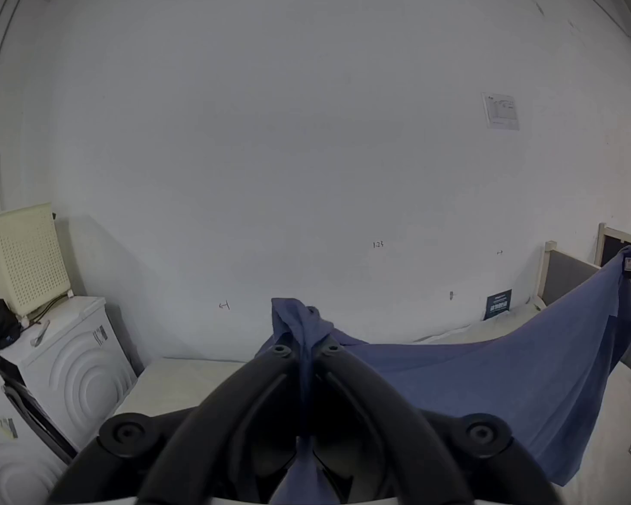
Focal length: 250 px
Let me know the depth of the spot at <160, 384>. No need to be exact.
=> approximately 32 in
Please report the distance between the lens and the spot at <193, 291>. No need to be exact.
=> approximately 38 in
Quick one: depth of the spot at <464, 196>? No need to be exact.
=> approximately 34 in
